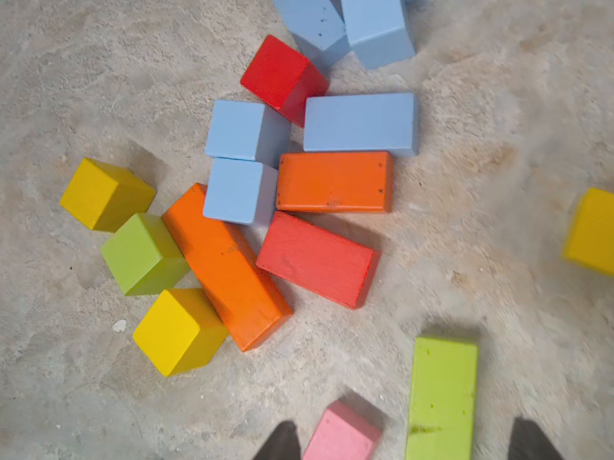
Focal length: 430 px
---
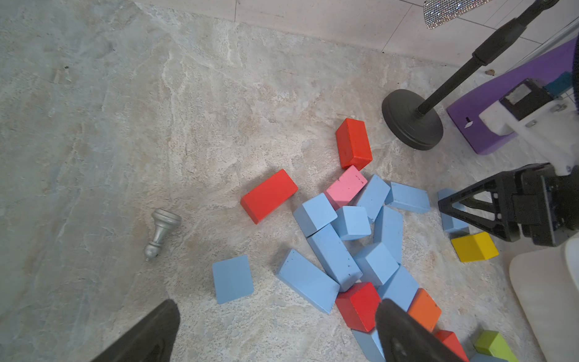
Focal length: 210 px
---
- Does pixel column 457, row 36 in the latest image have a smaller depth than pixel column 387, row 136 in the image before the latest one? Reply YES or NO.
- NO
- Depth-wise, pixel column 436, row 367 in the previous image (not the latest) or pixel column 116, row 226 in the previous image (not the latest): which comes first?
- Pixel column 436, row 367 in the previous image (not the latest)
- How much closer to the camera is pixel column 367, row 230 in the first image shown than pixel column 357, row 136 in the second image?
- 3.7 cm
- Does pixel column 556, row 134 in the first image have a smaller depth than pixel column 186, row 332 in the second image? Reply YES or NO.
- NO
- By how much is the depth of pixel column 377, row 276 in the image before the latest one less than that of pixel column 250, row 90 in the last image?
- 5.1 cm
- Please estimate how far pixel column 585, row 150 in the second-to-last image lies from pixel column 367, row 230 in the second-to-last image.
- Around 12.0 cm
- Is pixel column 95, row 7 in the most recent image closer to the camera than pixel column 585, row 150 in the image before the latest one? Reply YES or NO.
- NO
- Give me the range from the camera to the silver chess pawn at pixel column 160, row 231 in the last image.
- Around 17.1 cm
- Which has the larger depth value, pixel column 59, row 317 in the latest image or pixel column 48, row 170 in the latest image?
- Pixel column 48, row 170 in the latest image
